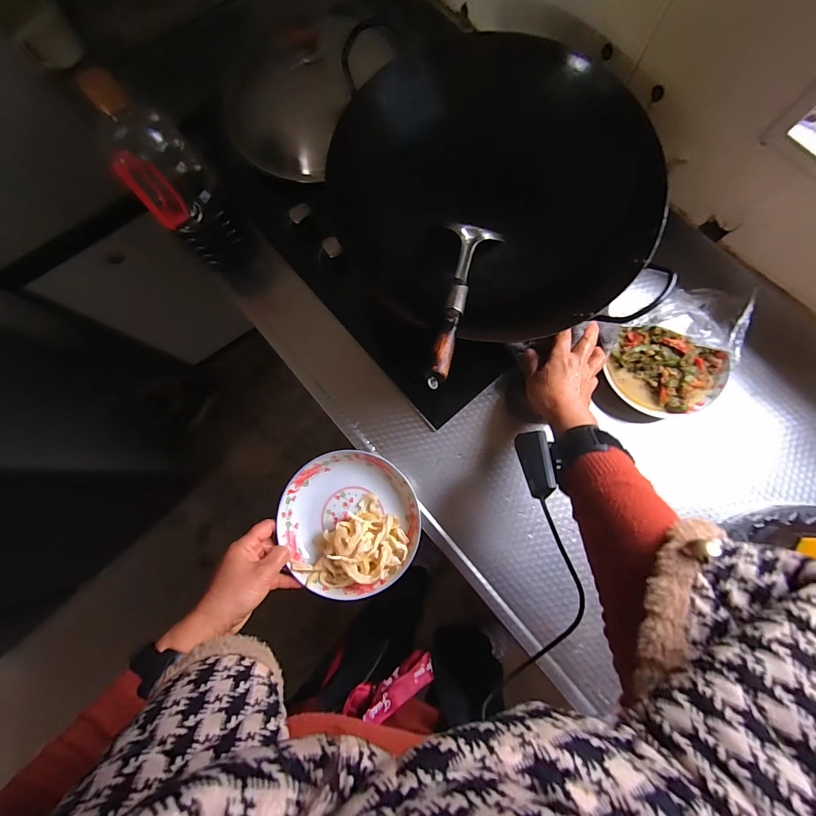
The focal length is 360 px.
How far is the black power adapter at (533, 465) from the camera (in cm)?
39.9
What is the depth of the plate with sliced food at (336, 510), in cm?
44.2
